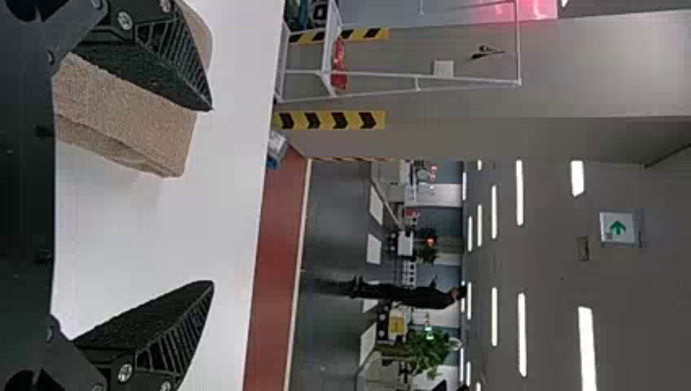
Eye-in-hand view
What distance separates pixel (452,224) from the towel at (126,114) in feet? 40
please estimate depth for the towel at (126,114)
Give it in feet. 1
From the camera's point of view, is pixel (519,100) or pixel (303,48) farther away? pixel (303,48)
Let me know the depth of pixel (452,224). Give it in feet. 39
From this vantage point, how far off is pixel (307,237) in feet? 11
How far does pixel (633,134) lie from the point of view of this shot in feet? 7
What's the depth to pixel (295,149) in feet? 10
